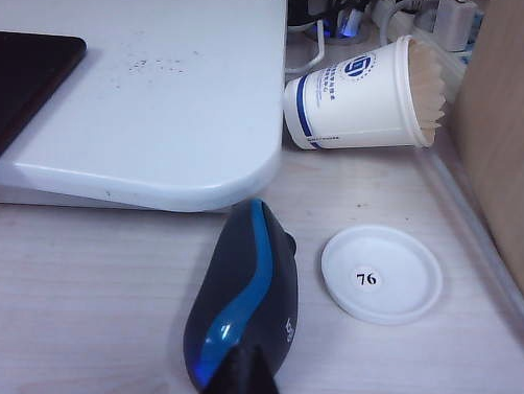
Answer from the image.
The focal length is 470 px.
(1) In the photo, does the phone @ (1, 95) appear to the left of the hand?
Solution: Yes
(2) In the approach direction, what's the distance between the fingertips and the phone @ (1, 95) (m)? No need to be exact. Leave out the unit.
Solution: 0.19
